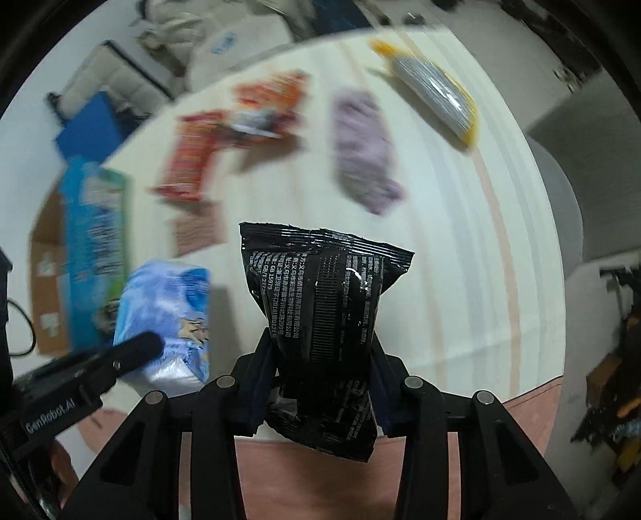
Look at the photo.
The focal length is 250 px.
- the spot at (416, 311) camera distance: 19.7 centimeters
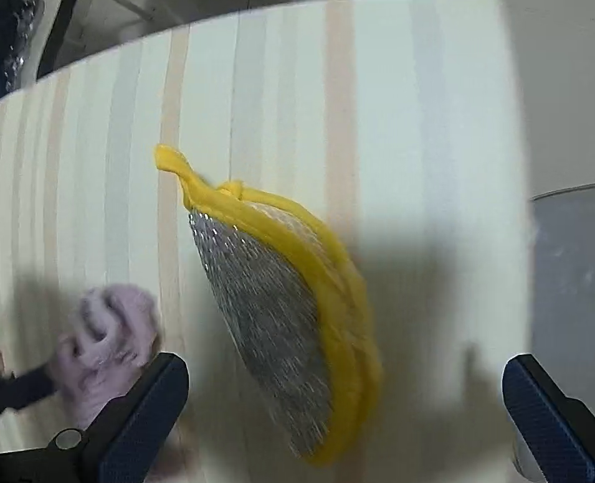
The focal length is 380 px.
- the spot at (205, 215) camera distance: 13.5 centimeters
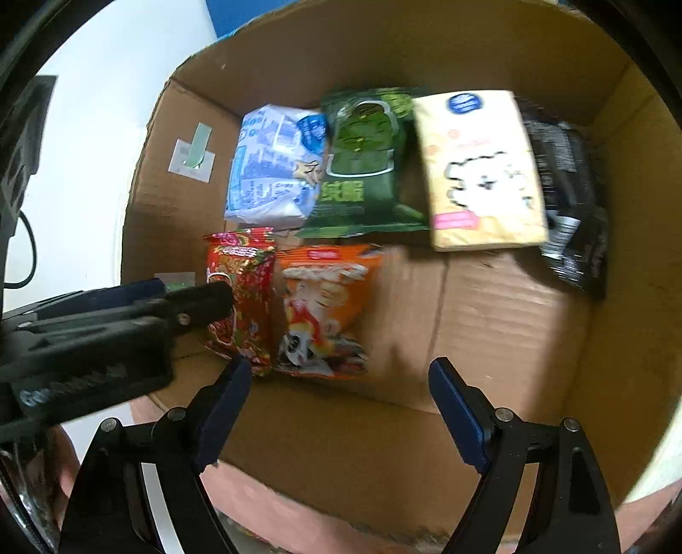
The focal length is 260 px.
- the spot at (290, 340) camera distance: 16.7 centimeters
